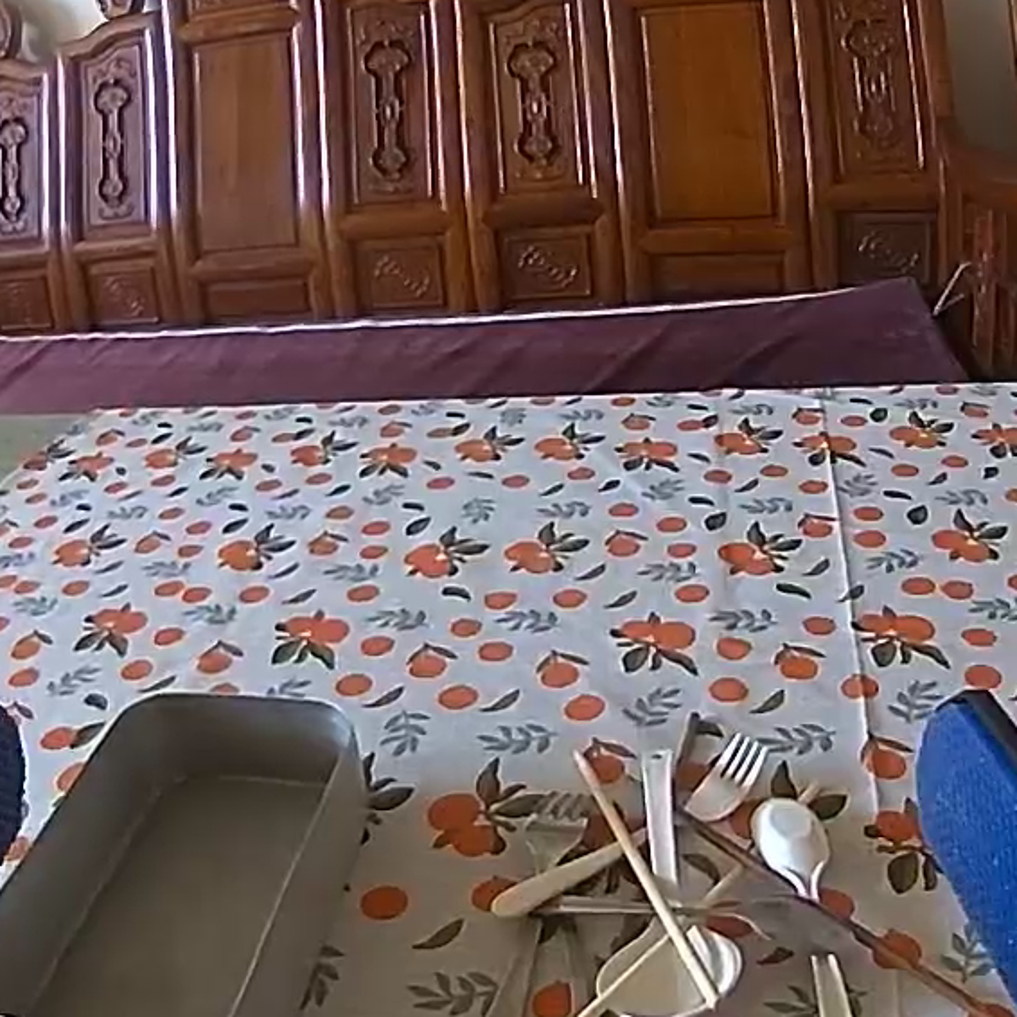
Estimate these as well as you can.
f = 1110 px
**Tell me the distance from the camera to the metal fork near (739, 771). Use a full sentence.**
The z-distance from the camera to the metal fork near (739, 771) is 0.493 meters.

